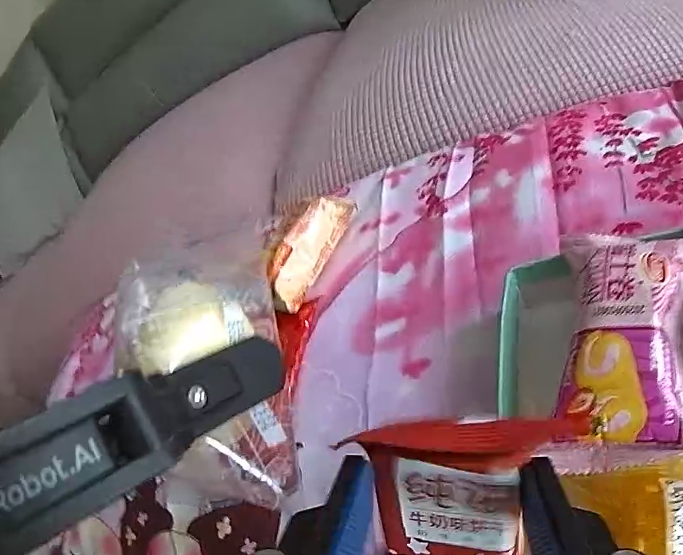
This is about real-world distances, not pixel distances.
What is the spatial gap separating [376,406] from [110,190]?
2.787ft

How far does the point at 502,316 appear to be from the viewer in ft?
0.690

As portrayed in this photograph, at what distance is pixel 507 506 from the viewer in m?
0.103

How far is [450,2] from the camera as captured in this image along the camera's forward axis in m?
0.527

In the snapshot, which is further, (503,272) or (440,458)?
(503,272)

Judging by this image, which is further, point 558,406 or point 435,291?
point 435,291

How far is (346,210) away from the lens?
0.356m

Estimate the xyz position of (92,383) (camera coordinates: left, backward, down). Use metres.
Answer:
(0.267, -0.462, 0.099)

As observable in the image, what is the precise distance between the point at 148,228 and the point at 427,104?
1.373ft

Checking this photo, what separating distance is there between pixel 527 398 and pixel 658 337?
7.9 cm

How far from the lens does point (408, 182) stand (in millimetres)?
363

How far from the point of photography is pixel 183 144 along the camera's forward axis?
777 mm

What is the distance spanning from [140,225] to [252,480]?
61.5cm

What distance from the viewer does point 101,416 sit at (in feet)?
0.260

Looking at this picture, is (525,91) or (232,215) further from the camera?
(232,215)

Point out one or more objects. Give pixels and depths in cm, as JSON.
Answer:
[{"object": "green tray", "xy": [506, 352], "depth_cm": 20.2}, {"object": "pink cake pack", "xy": [628, 336], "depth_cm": 14.7}]

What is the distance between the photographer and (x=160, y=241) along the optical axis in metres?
0.597

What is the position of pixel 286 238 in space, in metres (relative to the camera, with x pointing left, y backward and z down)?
(0.039, -0.338, -0.027)
